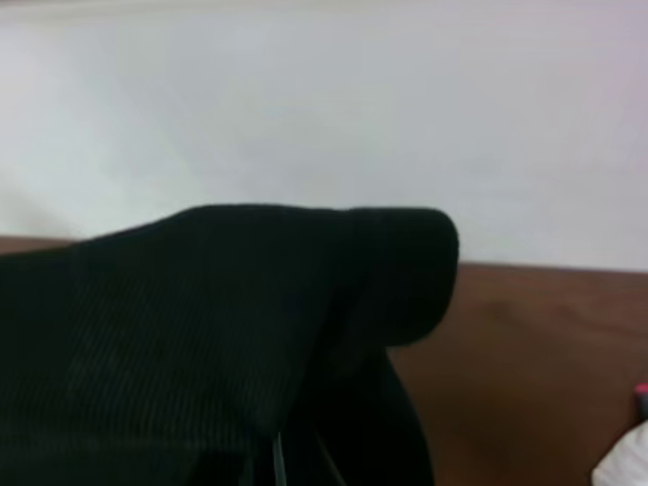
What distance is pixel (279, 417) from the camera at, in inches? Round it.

Roughly 3in.

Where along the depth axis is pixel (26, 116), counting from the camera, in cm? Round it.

Roughly 61cm.

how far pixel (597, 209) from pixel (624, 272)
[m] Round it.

Roughly 0.11m.

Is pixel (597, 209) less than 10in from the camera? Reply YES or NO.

NO.

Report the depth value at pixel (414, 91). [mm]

Roughly 541mm.

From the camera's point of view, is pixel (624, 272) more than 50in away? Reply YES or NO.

NO.

